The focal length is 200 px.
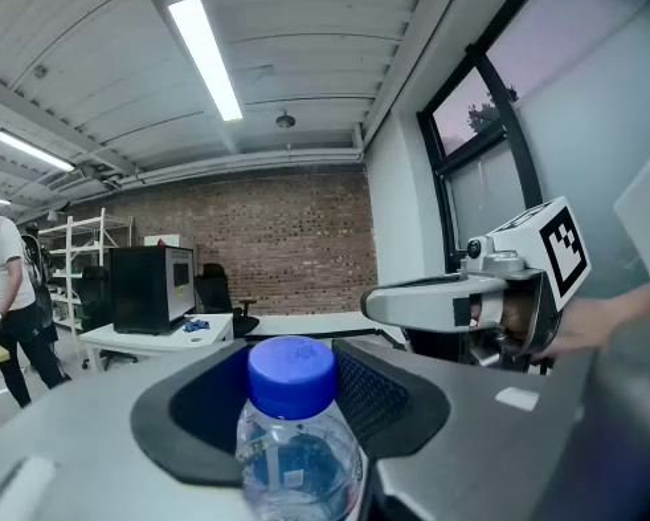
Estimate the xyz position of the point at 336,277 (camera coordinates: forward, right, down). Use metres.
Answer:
(2.922, 0.175, 0.250)

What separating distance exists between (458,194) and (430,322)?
2019 mm

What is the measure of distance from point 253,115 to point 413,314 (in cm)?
276.8

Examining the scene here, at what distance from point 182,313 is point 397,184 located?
2.36m

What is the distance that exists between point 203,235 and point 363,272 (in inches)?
97.80

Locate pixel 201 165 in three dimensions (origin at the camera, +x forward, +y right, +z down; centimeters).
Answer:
(230.1, -171.7, -136.0)

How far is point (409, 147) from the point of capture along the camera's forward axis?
6.099ft

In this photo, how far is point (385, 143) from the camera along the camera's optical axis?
2260 mm

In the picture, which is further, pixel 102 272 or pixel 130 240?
pixel 130 240

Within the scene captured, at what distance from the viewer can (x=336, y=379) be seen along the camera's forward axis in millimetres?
103

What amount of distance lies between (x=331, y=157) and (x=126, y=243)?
12.238ft

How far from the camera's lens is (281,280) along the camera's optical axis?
2815mm

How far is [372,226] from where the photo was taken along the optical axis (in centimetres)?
300.8

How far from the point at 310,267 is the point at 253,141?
2.06 m

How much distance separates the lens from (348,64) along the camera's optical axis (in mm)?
1486

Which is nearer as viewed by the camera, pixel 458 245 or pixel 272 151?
pixel 458 245

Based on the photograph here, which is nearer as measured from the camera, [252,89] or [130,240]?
[252,89]

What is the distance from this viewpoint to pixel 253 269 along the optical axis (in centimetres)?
276.2

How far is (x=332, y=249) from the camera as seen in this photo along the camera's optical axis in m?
2.92

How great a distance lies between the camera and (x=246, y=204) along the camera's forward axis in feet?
9.02

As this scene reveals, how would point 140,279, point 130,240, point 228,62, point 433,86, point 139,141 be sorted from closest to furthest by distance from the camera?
point 140,279, point 228,62, point 433,86, point 139,141, point 130,240

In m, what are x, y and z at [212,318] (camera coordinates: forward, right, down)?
(1.219, -0.761, 0.419)

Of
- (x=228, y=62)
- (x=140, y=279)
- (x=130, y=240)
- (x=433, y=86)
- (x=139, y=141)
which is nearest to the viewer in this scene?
(x=140, y=279)
